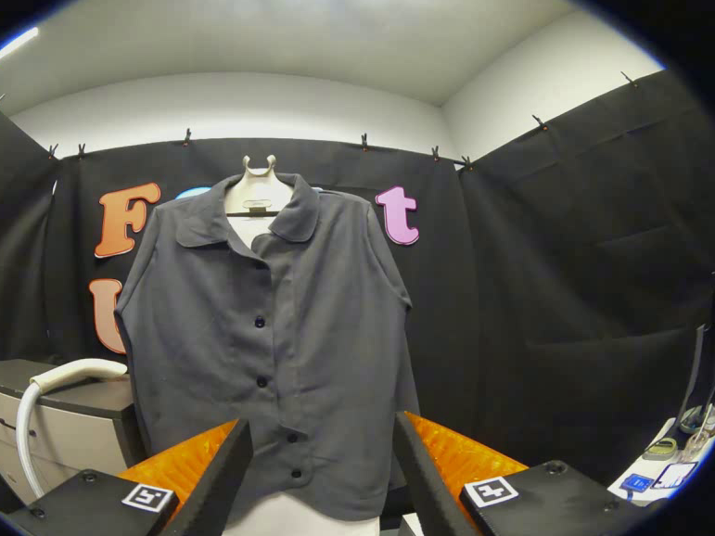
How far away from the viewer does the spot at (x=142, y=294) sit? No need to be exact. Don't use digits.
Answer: thirty-six centimetres
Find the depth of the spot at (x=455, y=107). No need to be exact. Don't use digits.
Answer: two hundred seven centimetres
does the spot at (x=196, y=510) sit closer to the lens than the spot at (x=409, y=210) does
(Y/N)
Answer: Y
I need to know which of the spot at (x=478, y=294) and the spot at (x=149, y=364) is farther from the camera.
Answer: the spot at (x=478, y=294)
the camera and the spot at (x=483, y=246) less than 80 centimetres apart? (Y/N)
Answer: N
